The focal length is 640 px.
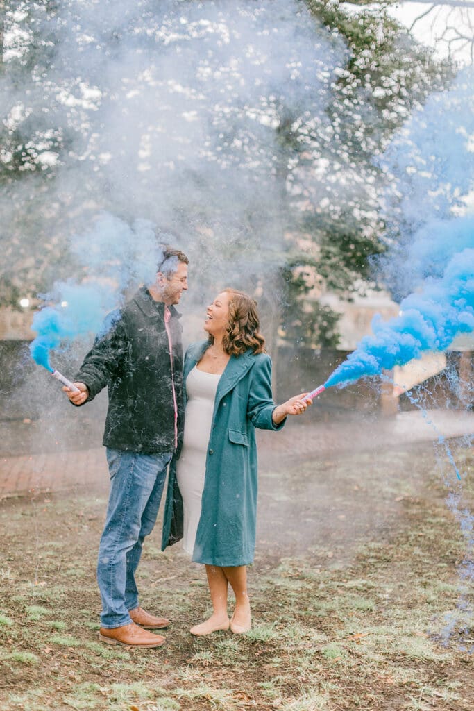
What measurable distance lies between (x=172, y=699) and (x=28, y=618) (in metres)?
1.00

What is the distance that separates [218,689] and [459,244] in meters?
2.60

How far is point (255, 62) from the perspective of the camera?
586 centimetres

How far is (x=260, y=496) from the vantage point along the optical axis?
19.1ft

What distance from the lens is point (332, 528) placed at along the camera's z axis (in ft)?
16.2

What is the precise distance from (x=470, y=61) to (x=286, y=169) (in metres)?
2.39

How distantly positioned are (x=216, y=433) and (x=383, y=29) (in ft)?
14.3

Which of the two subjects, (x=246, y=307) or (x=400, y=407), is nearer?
(x=246, y=307)

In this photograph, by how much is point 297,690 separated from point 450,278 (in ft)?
6.09

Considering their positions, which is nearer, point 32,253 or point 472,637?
point 472,637

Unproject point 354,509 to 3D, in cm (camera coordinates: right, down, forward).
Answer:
(102, 133, 553)

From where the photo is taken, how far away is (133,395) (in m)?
2.74

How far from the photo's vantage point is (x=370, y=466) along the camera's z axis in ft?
24.0

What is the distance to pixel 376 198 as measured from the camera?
22.5 ft

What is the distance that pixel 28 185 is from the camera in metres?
5.54

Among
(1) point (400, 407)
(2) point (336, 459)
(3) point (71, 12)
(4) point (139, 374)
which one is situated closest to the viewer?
(4) point (139, 374)

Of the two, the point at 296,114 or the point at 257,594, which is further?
the point at 296,114

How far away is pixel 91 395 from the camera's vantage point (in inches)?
103

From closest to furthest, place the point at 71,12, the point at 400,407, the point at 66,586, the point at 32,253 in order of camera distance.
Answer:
the point at 66,586 < the point at 71,12 < the point at 32,253 < the point at 400,407

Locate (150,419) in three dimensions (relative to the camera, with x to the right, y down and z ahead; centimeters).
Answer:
(-37, 27, 273)

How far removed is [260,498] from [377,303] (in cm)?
351

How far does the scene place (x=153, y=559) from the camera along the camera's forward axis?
4.05 metres

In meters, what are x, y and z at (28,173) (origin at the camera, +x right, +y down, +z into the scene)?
(-1.81, -1.57, 5.53)
